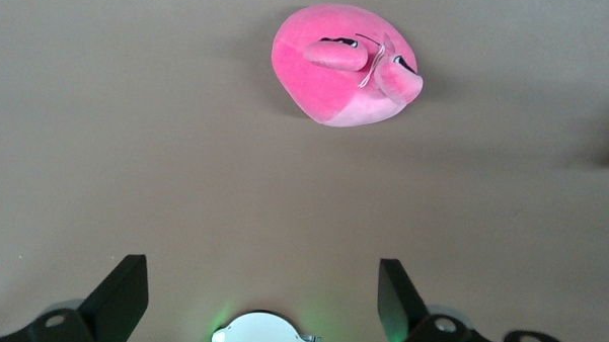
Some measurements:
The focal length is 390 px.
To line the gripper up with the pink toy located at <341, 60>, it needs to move 6.2 cm to the right.
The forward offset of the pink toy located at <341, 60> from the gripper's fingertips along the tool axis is 22.5 cm.
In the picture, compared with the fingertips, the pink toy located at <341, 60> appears higher.
